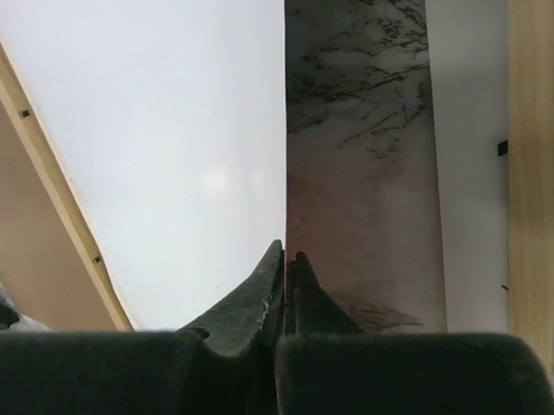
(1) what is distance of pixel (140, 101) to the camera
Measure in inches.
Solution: about 9.7 inches
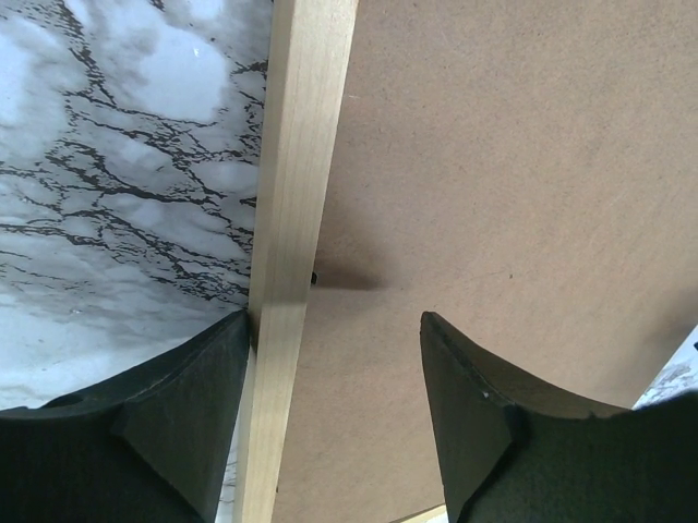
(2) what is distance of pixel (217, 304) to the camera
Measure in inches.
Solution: about 5.6 inches
